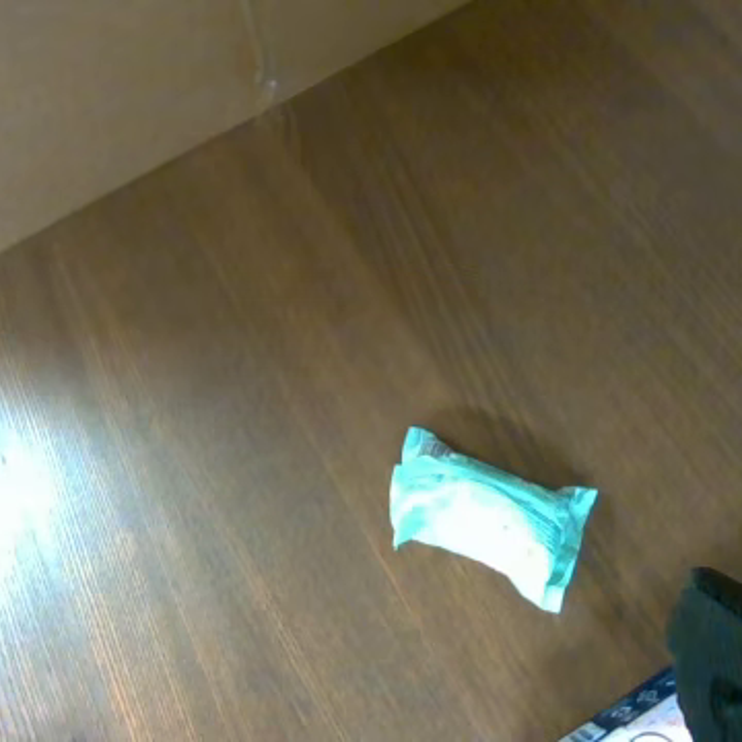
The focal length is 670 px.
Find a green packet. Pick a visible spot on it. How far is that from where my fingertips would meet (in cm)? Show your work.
Where the fingertips would meet: at (341, 609), depth ≈ 9.5 cm
Green packet: at (473, 512), depth ≈ 38.8 cm
Ahead = object depth - fingertip depth = 38.8 - 9.5 = 29.3 cm
Right of the fingertips ≈ 7.3 cm
Down from the fingertips ≈ 4.7 cm
Straight-line distance = √(ahead² + right² + down²) = √(29.3² + 7.3² + 4.7²) = 30.6 cm
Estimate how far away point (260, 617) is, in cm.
41.8
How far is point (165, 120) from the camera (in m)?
0.509
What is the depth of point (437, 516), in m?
0.397
